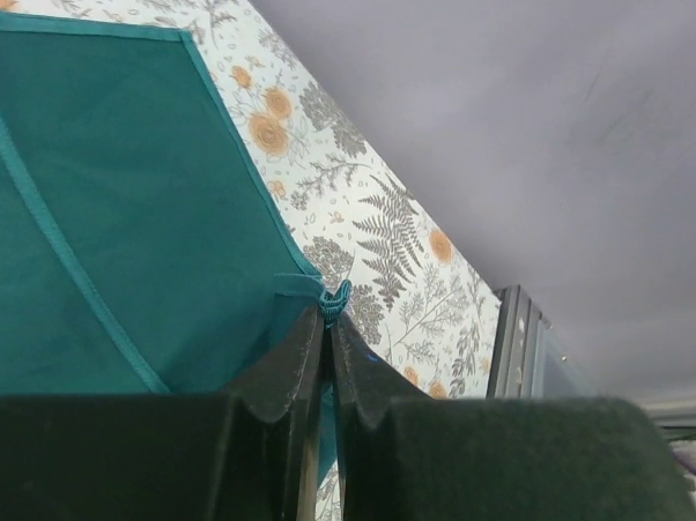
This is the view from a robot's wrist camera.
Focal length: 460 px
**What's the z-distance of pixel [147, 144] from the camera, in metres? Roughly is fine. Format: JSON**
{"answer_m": 0.30}

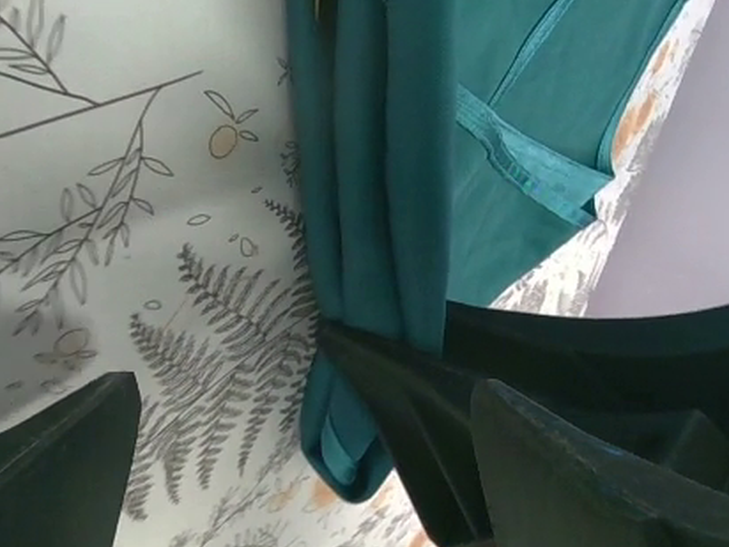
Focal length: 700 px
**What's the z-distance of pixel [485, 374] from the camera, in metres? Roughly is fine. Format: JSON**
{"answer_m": 0.21}

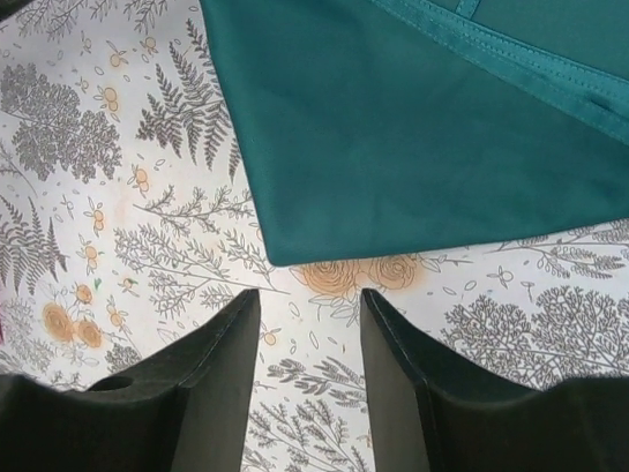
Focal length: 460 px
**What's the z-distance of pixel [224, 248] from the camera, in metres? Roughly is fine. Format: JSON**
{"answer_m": 0.32}

